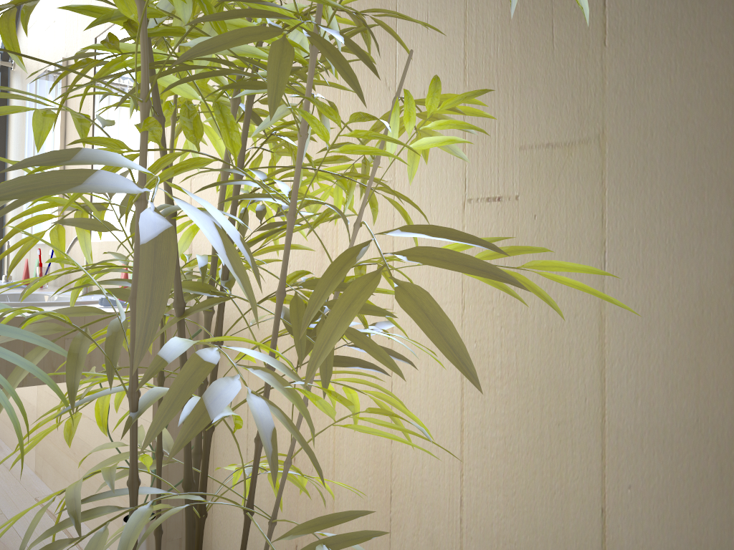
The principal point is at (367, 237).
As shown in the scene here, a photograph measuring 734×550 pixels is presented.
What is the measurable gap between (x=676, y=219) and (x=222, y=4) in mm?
635

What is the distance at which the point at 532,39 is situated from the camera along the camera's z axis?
103 centimetres

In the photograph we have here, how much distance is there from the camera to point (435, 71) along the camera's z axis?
119cm

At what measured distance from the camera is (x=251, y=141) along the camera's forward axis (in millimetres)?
1687

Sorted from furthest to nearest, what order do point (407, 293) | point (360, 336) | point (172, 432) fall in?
1. point (172, 432)
2. point (360, 336)
3. point (407, 293)

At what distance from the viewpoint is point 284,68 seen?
406mm

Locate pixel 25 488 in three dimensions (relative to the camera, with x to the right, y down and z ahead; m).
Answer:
(-1.35, 1.00, 2.52)

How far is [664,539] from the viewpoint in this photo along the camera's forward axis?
0.85 meters

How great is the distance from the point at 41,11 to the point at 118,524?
2.69m

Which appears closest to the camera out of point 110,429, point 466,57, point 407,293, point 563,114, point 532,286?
point 407,293

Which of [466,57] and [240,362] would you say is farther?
[240,362]

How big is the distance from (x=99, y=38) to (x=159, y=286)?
266 centimetres

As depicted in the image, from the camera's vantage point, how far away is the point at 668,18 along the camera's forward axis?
86 cm

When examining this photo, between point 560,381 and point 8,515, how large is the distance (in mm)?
2165

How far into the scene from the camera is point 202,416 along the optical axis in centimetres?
46

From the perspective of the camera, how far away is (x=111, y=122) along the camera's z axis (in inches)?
27.3

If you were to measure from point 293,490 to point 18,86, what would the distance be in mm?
3240

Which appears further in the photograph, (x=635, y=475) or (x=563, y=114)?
(x=563, y=114)

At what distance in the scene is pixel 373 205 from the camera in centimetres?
90

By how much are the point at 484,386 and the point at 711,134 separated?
0.53 meters

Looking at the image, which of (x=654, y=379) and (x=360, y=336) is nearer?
(x=360, y=336)

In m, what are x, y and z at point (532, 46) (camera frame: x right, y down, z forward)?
(0.27, -0.31, 1.03)

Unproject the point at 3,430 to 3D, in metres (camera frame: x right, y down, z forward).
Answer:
(-1.80, 0.96, 3.14)
